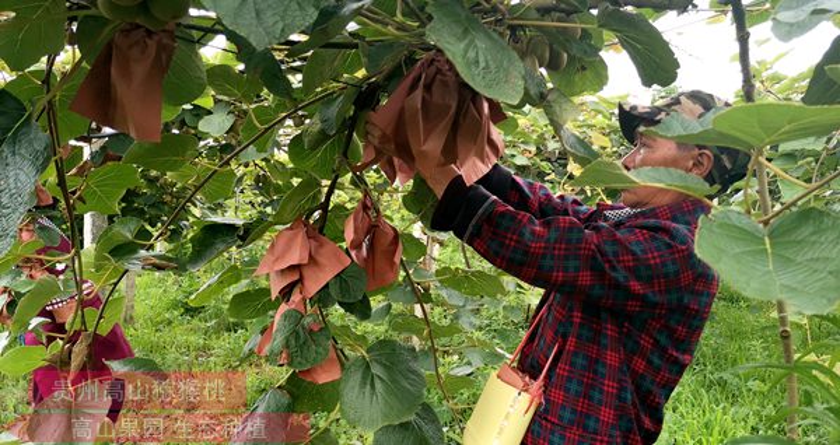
How far does the baseball cap extend at its longest? No need to be exact.
1 ft.
Any idea how far the baseball cap at pixel column 689, row 109 is from the green leaf at pixel column 641, row 178?
[1] 6 ft
[2] 3 ft
2
What's the depth to the baseball cap?
[1] 6 ft
[2] 9 ft
1
